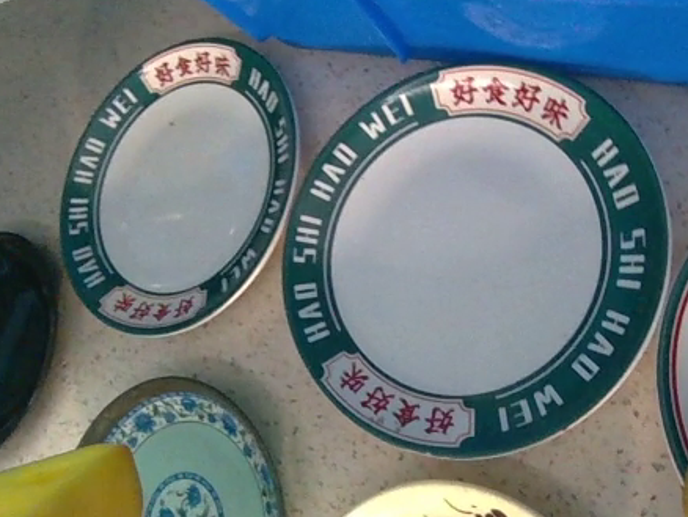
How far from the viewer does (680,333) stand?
8.72 inches

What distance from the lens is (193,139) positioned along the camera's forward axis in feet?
1.27

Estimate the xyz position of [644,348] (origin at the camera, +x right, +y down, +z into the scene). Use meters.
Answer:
(0.114, 0.034, 0.224)

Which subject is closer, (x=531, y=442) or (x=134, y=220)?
(x=531, y=442)

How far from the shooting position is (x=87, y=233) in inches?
15.84

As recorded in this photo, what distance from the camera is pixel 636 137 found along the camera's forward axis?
0.789 ft

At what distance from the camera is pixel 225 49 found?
1.220ft

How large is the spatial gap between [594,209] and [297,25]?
0.18 metres

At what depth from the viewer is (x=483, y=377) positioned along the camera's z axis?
0.870ft

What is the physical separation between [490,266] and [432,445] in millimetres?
83

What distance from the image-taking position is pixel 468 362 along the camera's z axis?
27.0cm

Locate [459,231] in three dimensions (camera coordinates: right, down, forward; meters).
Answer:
(0.055, -0.013, 0.287)

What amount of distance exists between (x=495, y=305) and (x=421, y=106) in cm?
10.5

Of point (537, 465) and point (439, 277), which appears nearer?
point (537, 465)

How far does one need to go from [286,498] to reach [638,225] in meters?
0.21

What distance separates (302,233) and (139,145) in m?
0.15

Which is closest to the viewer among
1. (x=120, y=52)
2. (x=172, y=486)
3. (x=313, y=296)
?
(x=313, y=296)

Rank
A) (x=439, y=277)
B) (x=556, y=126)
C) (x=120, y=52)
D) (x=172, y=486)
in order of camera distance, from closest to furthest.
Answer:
(x=556, y=126) < (x=439, y=277) < (x=172, y=486) < (x=120, y=52)

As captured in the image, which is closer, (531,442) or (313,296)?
(531,442)

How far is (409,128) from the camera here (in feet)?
1.00

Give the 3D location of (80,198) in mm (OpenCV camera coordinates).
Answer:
(-168, -39, 410)

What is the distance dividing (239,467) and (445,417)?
0.384ft

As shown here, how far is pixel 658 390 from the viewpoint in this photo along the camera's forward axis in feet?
0.71
